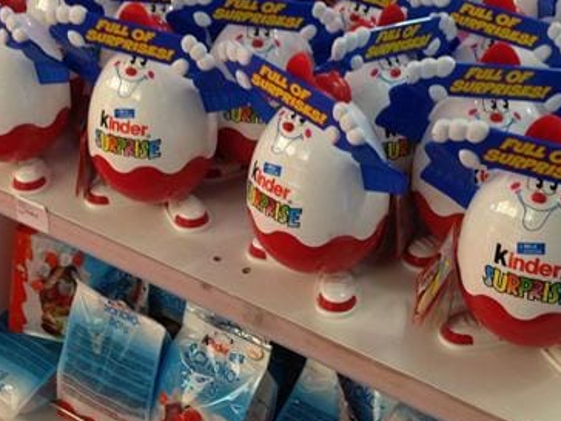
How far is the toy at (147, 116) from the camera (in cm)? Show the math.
Edges: (139, 7), (139, 203)
True size ~ 18.5 cm
Apparent size = 203 - 7 = 196 px
Focal length ~ 1170 px
Distance from the camera = focal length * true size / apparent size = 1170 * 18.5 / 196 = 110.4 cm
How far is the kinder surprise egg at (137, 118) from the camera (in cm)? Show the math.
Edges: (173, 33), (174, 227)
True size ~ 18.4 cm
Apparent size = sqrt((174 - 173)**2 + (227 - 33)**2) = 194 px
Distance from the camera = focal length * true size / apparent size = 1170 * 18.4 / 194 = 111.0 cm
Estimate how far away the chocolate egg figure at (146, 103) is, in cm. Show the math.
Edges: (138, 5), (138, 202)
True size ~ 18.7 cm
Apparent size = 202 - 5 = 197 px
Distance from the camera = focal length * true size / apparent size = 1170 * 18.7 / 197 = 111.1 cm
